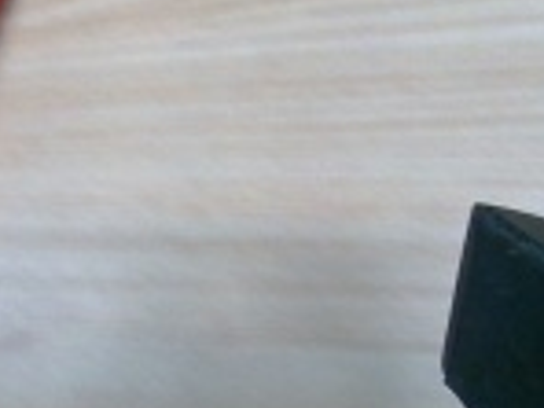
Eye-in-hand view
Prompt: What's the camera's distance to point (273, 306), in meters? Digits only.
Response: 0.145

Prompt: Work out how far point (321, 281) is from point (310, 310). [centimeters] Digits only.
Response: 0.6

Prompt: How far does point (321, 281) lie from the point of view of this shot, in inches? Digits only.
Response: 5.8

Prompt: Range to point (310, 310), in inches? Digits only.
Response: 5.7

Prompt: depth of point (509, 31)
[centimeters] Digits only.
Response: 17.7

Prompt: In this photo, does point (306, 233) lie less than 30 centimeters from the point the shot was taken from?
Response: yes

